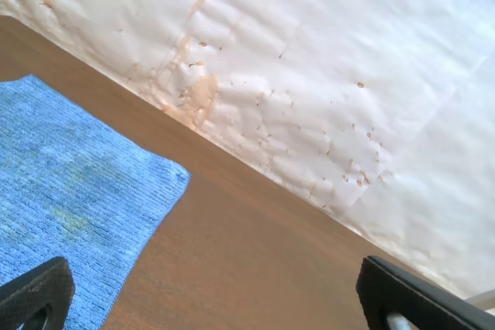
distance gripper fingertips→the blue cloth at (44,189), in inches?
The gap from the gripper tips to the blue cloth at (44,189) is around 10.9 inches.

